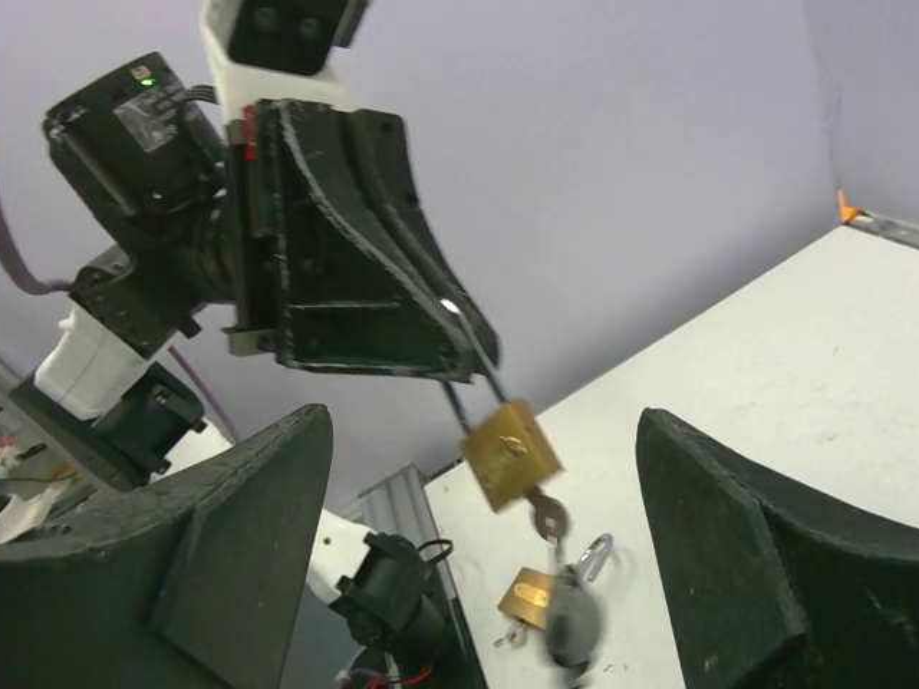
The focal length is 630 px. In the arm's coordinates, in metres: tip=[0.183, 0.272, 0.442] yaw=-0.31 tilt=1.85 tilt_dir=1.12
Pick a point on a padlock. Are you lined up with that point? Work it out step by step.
Padlock: pixel (511, 452)
Where the gripper would land, going straight down: below the picture
Gap right in the picture ≈ -0.007 m
Gap up in the picture ≈ 0.025 m
Picture right, in the arm's axes = (cos(yaw), sin(yaw)) = (cos(-0.31), sin(-0.31)) = (0.952, -0.305)
Picture up, in the arm's axes = (-sin(yaw), cos(yaw)) = (0.305, 0.952)
Move = gap right · picture right + gap up · picture up = -0.007 · (0.952, -0.305) + 0.025 · (0.305, 0.952) = (0.001, 0.026) m
Goal = tip + move = (0.183, 0.272) + (0.001, 0.026) = (0.184, 0.298) m
Distance to move = √(0.001² + 0.026²) = 0.026 m
Lined up (within 0.02 m)? 0.026 ≥ 0.02, so no
